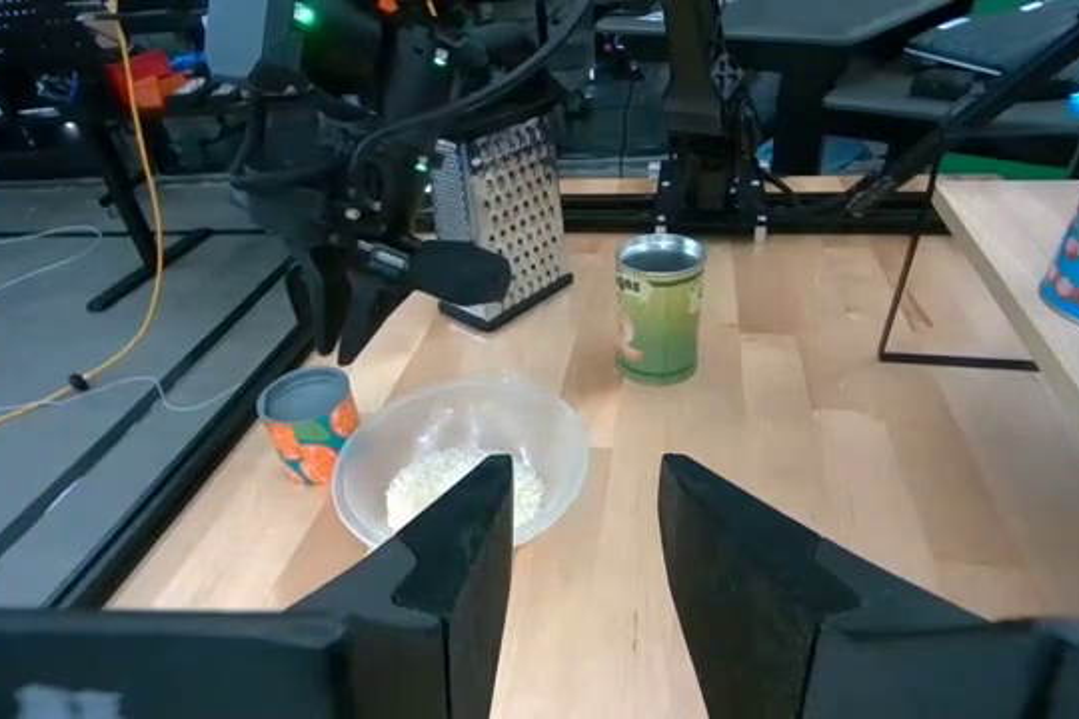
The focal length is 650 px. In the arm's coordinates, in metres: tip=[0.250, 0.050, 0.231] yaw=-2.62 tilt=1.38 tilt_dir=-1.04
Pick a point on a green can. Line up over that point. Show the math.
Green can: pixel (658, 308)
Going straight down, the gripper lands: below the image
Error right in the image ~ 0.078 m
Error up in the image ~ 0.344 m
Image right, in the arm's axes = (cos(yaw), sin(yaw)) = (cos(-2.62), sin(-2.62)) = (-0.867, -0.498)
Image up, in the arm's axes = (-sin(yaw), cos(yaw)) = (0.498, -0.867)
Move = error right * image right + error up * image up = 0.078 * (-0.867, -0.498) + 0.344 * (0.498, -0.867) = (0.104, -0.337) m
Target = tip + move = (0.250, 0.050) + (0.104, -0.337) = (0.354, -0.287) m
Distance to move = sqrt(0.104**2 + (-0.337)**2) = 0.353 m
Already lined up (within 0.02 m)? 0.353 >= 0.02, so no
